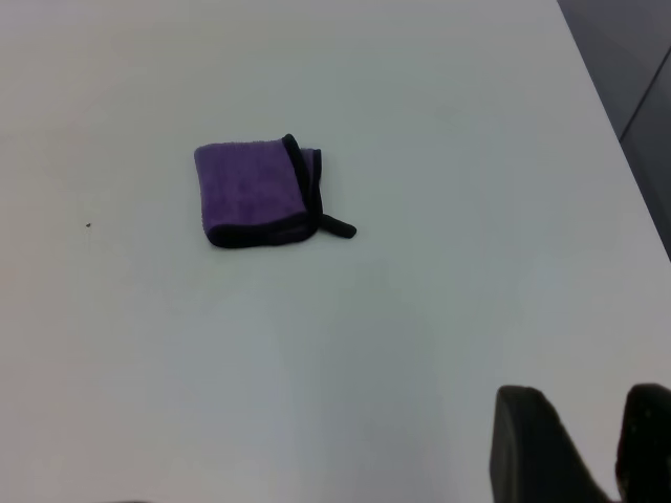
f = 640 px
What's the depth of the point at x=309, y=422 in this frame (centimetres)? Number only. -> 48.7
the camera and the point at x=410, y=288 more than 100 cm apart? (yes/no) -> no
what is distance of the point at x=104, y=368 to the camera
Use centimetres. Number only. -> 50.7
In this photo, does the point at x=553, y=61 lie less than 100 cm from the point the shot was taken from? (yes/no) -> yes
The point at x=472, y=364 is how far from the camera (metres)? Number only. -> 0.518
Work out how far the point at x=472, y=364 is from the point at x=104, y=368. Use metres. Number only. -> 0.294
